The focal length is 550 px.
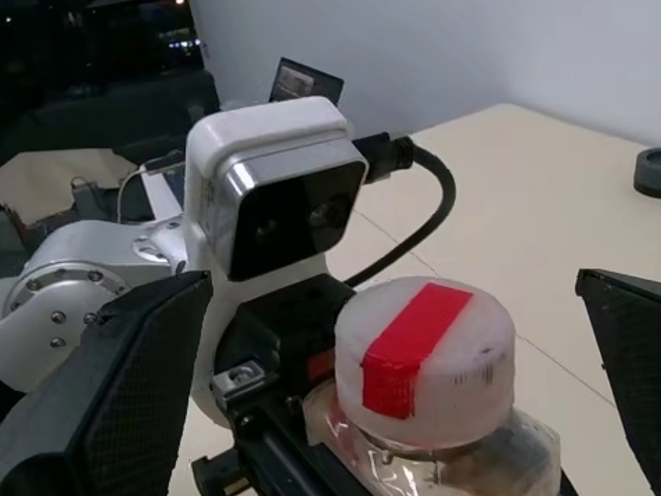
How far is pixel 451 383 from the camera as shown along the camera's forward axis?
0.098 meters

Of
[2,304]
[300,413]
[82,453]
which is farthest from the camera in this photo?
[2,304]

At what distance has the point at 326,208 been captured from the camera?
0.493 feet

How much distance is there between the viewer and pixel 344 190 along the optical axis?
0.491ft

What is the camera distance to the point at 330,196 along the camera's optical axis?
0.485ft

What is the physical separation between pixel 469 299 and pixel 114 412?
0.242 ft

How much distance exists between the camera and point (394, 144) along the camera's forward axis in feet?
0.580

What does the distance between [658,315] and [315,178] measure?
8.5 centimetres

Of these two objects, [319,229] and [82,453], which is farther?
[319,229]

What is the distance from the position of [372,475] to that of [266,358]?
0.050 metres

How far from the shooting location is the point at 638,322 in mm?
84

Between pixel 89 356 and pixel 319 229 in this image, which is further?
pixel 319 229

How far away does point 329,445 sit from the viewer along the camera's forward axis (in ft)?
0.414

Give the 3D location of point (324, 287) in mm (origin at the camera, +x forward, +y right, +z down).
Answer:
(174, -2, 12)

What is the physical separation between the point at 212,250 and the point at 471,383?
0.262 ft

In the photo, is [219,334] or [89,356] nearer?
[89,356]

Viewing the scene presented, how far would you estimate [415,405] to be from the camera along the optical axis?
101 mm

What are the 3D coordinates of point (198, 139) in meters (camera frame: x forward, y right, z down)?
(0.137, -0.033, -0.027)

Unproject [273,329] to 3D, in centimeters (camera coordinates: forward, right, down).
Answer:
(15.4, -1.6, 2.3)

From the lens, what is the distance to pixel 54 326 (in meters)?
0.212

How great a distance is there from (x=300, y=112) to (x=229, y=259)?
0.044 metres

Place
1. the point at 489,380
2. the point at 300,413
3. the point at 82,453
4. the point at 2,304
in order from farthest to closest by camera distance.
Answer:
1. the point at 2,304
2. the point at 300,413
3. the point at 489,380
4. the point at 82,453
